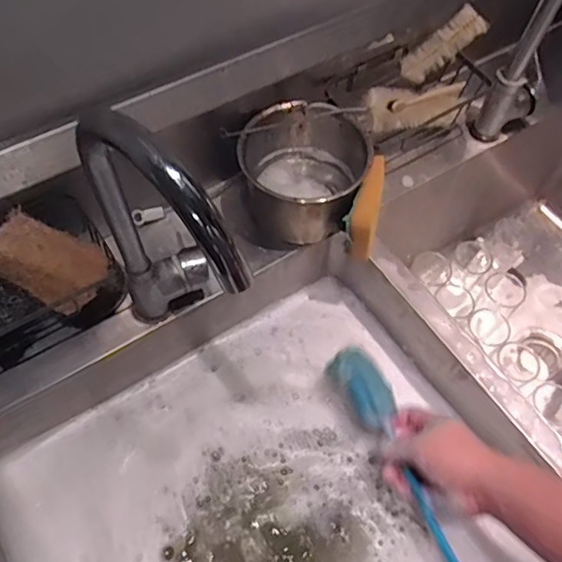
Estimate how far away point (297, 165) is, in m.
0.612
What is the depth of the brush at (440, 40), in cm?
72.3
